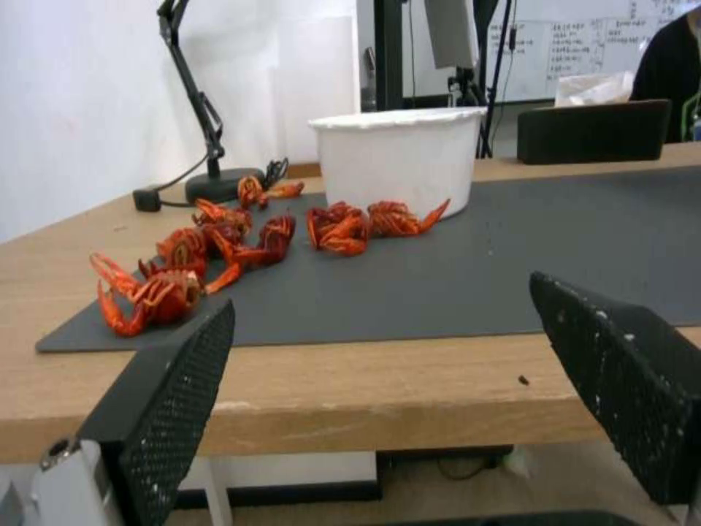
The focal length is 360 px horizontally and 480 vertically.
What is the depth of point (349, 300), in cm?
26.9
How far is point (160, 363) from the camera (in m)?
0.085
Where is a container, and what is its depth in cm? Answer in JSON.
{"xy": [412, 155], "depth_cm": 37.1}
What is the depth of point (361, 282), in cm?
29.4
